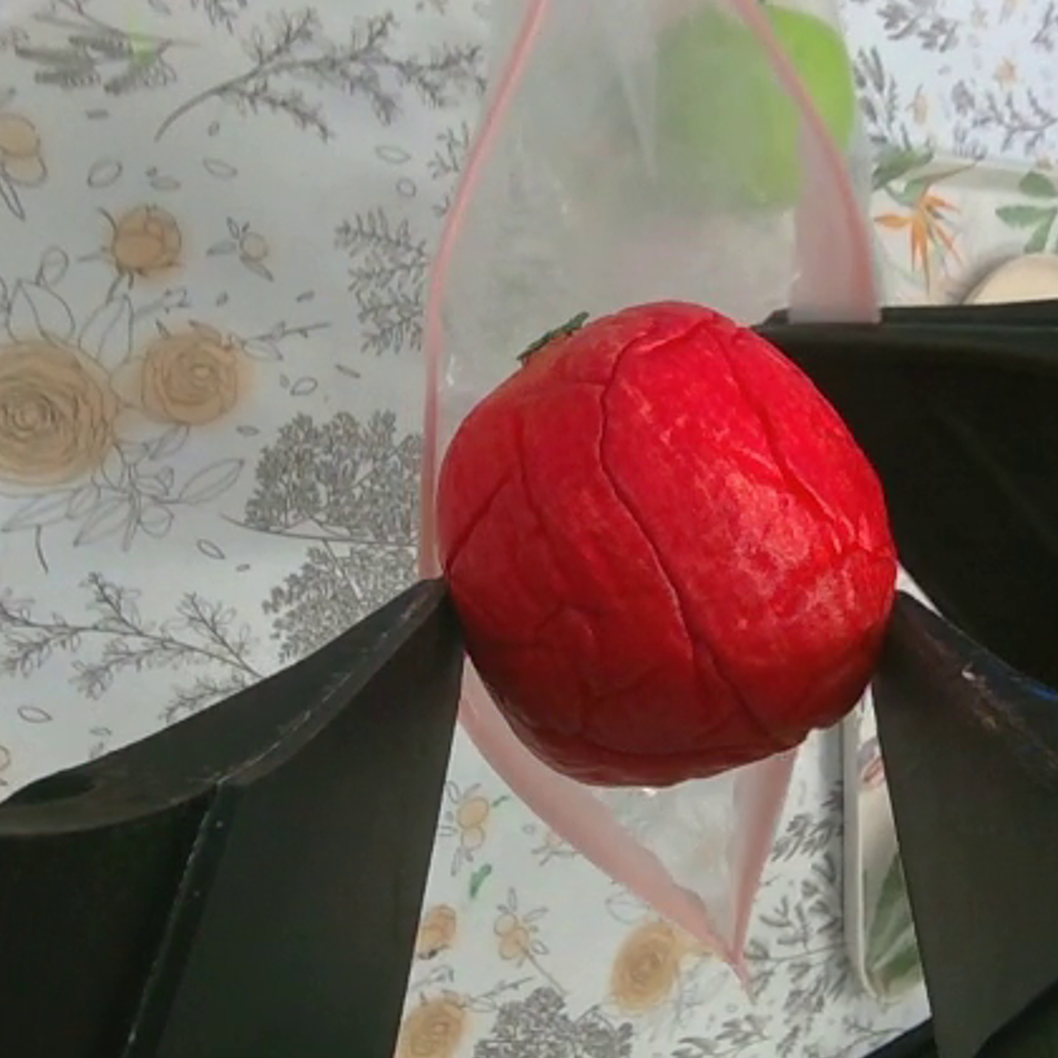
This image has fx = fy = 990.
Before I do anything, I need to know how wide the small red fruit is. Tell me briefly.
Around 5.9 cm, I'd say.

What's the depth to the small red fruit? Tell me briefly.
Depth: 12.0 cm.

